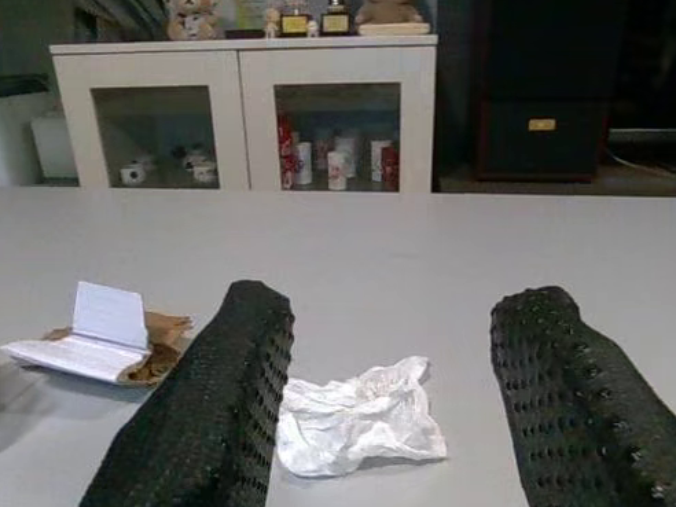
<question>Report the depth value at the tissue at (363, 421).</question>
<answer>0.259m, roughly.</answer>
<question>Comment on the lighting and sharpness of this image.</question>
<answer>Dim lighting, slightly soft and grainy</answer>
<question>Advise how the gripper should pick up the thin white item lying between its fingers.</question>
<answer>Pinch a raised fold gently</answer>
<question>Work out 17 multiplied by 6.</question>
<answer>102</answer>
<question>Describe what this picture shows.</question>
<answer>Two black textured gripper fingers reach over a pale table holding a crumpled white tissue and a piece of folded white and brown material, with a white cabinet behind.</answer>
